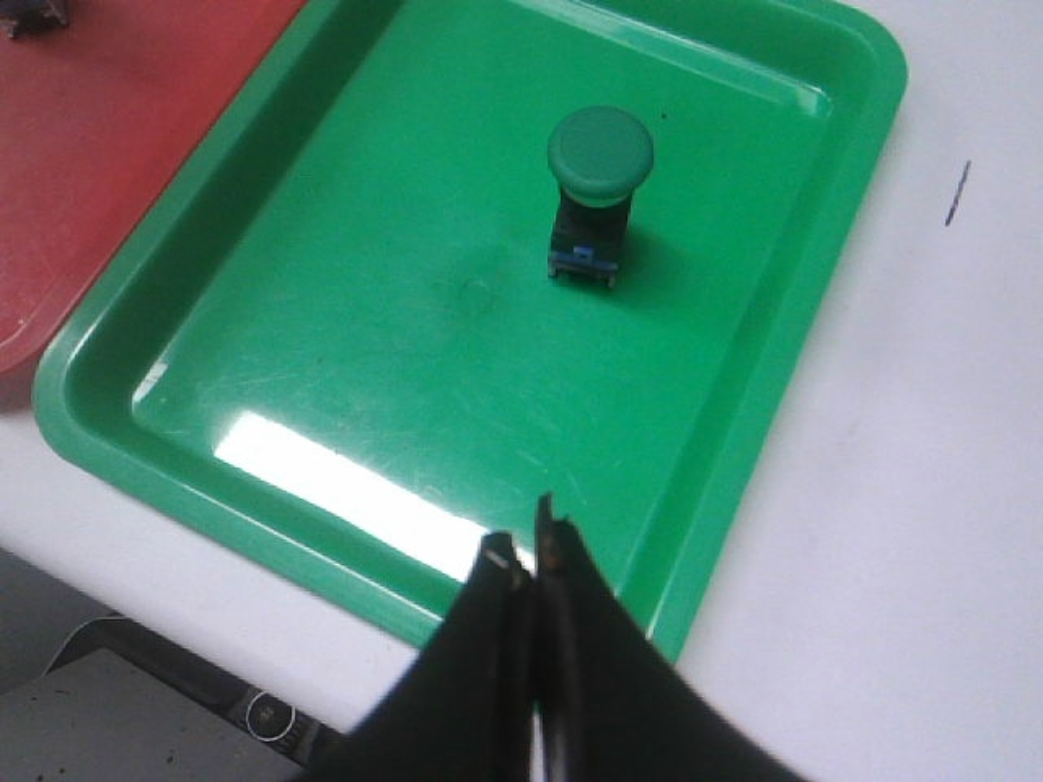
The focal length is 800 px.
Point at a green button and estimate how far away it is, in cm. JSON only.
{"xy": [598, 150], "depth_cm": 28.8}
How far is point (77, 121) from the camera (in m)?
0.380
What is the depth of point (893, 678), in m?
0.293
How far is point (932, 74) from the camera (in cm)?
39.0
